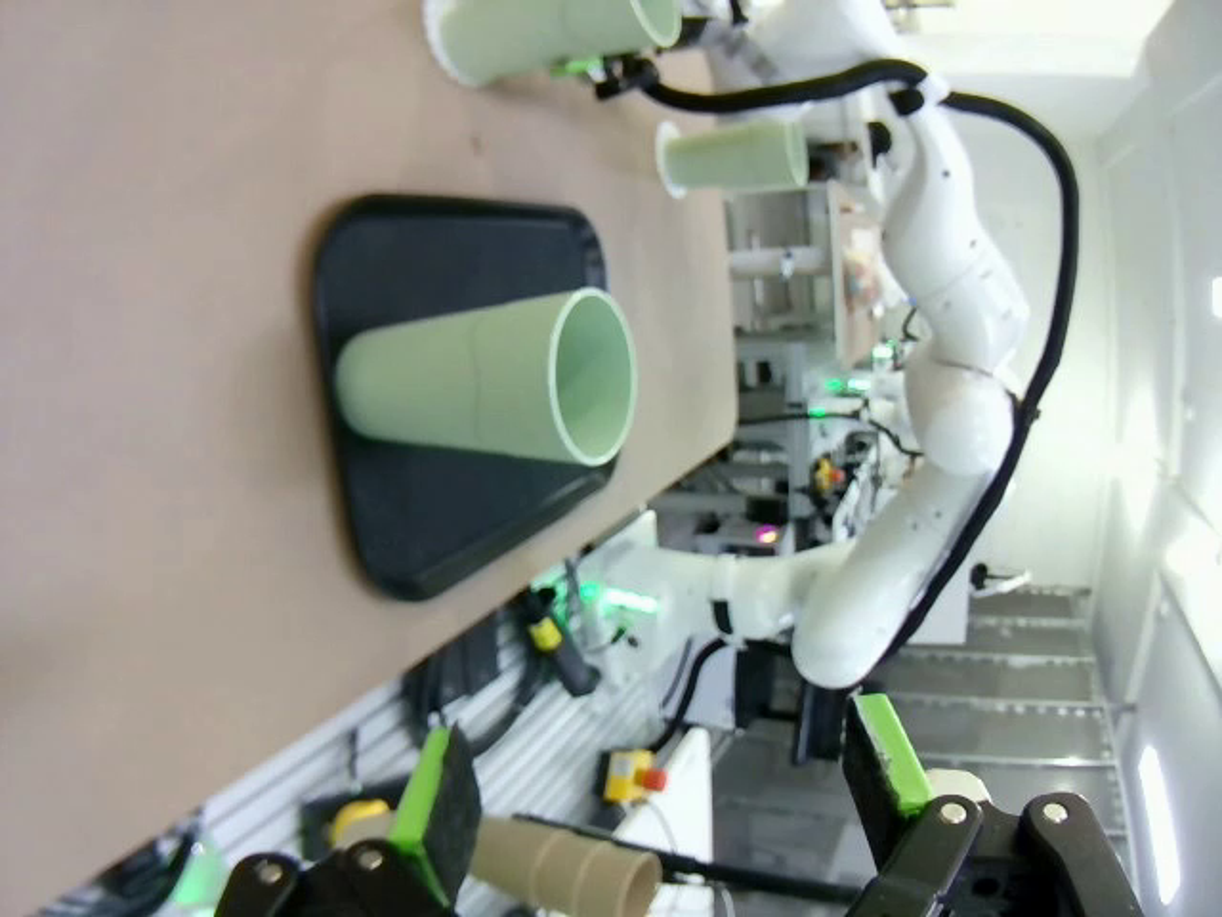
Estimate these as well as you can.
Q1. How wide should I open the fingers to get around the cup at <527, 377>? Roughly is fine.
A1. About 74 mm.

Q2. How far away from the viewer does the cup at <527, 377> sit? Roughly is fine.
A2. About 308 mm.

